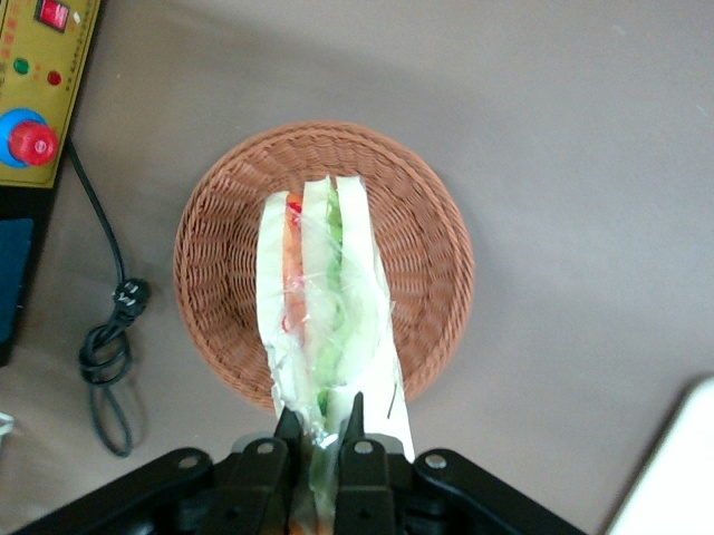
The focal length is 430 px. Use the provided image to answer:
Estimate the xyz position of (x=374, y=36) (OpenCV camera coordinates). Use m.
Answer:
(0.014, -0.236, 0.429)

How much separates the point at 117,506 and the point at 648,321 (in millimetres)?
484

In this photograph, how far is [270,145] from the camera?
0.404 meters

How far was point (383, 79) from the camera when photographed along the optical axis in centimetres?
43.3

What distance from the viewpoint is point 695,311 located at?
427 millimetres

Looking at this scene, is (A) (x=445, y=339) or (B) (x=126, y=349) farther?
(B) (x=126, y=349)

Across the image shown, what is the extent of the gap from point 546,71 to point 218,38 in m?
0.333

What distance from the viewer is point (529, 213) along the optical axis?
1.423 feet

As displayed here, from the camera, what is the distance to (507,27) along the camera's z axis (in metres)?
0.412

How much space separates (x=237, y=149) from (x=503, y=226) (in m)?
0.272

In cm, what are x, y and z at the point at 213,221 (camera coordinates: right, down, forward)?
(-14.9, -5.3, 44.0)

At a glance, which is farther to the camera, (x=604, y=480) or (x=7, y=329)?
(x=7, y=329)

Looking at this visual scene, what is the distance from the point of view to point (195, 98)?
1.510 feet

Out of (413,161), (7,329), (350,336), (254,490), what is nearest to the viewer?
(254,490)

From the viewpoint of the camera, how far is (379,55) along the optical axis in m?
0.430

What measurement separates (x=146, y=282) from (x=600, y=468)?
0.544 metres

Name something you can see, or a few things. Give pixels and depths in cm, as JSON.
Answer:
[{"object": "basket", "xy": [430, 240], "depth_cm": 42.7}, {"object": "sandwich", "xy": [321, 307], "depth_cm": 15.3}]

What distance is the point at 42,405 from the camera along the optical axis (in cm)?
54.1
